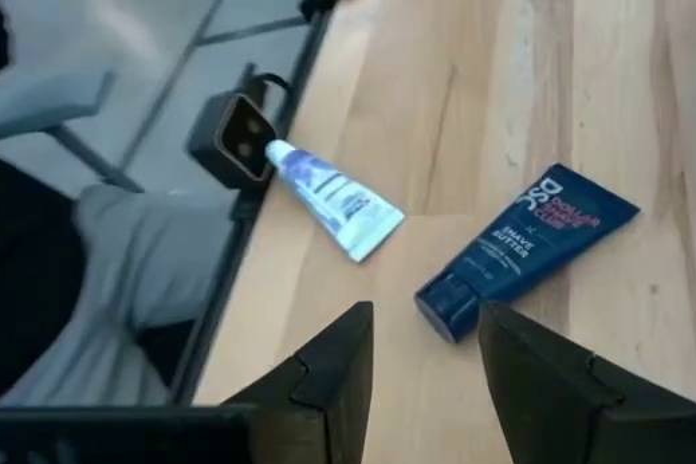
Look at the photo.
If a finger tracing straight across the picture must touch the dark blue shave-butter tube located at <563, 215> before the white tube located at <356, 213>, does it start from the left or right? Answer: right
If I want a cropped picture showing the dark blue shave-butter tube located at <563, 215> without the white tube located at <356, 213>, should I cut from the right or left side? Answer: left
